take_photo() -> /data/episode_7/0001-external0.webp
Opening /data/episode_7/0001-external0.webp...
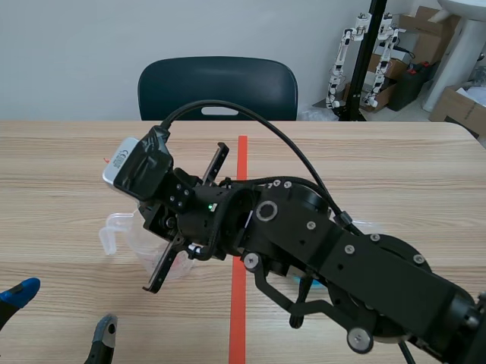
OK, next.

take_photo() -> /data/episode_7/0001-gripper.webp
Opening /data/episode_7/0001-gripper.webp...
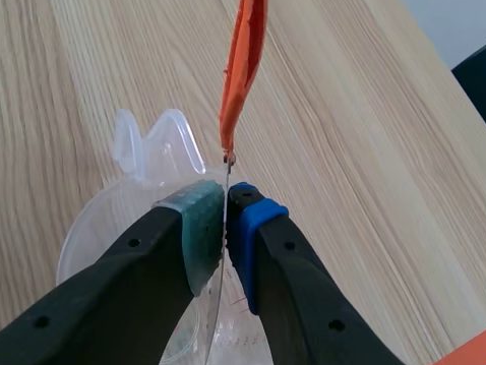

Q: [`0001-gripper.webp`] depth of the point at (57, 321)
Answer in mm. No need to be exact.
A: 63 mm, roughly.
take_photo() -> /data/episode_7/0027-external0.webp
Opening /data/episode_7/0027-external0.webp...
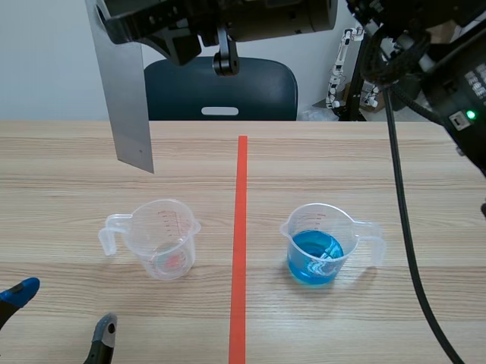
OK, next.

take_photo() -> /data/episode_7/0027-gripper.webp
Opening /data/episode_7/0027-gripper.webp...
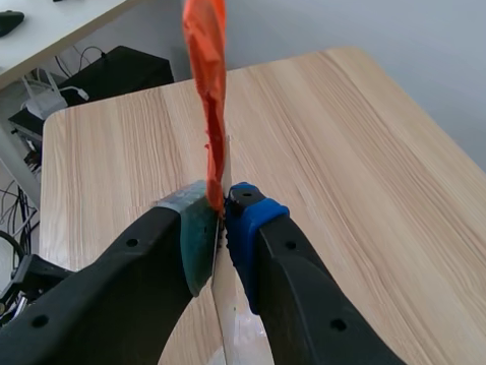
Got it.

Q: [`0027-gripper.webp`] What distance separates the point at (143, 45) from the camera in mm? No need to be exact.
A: Somewhere near 1494 mm.
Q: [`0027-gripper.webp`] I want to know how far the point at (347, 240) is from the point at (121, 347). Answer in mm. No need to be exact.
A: About 444 mm, straight-line.
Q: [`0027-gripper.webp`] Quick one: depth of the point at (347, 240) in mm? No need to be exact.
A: Around 491 mm.
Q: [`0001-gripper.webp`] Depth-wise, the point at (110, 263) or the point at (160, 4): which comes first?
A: I'd say the point at (110, 263).
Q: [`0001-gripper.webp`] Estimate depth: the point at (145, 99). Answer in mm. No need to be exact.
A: It's 285 mm away.
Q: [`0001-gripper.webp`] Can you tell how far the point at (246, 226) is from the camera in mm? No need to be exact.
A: Looks like 101 mm.
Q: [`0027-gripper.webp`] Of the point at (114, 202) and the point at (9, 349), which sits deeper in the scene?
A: It's the point at (114, 202).
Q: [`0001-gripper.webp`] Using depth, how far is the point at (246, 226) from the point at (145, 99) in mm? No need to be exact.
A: Close to 208 mm.
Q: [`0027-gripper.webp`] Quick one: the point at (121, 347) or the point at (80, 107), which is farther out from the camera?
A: I think the point at (80, 107).
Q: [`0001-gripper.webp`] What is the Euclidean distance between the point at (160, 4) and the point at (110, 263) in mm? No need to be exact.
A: Roughly 304 mm.
